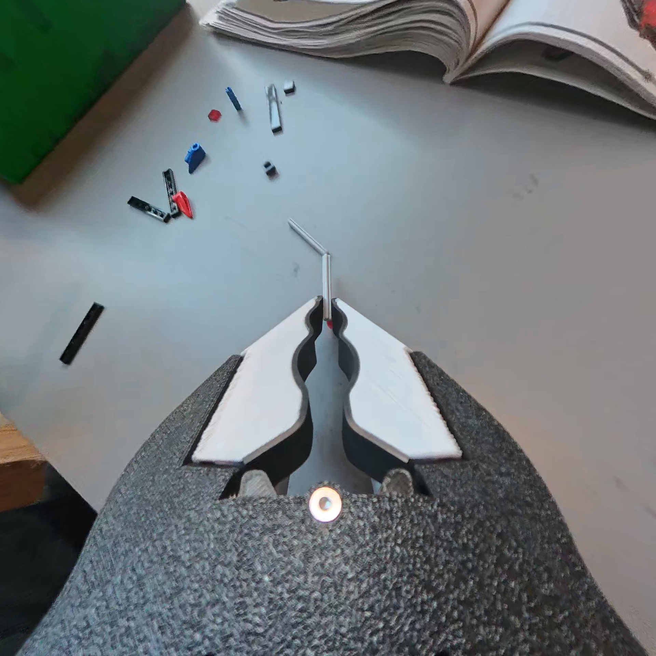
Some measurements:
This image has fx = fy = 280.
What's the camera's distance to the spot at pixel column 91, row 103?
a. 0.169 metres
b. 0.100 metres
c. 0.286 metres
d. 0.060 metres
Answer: c
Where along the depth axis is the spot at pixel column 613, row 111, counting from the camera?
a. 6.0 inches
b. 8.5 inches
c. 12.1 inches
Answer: a
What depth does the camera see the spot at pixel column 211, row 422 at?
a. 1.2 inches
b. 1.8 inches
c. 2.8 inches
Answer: c
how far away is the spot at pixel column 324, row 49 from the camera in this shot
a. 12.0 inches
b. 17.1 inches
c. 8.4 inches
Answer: c
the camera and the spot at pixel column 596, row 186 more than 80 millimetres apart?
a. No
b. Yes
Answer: b
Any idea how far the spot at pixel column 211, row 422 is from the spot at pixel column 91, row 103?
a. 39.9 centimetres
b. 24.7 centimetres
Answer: a
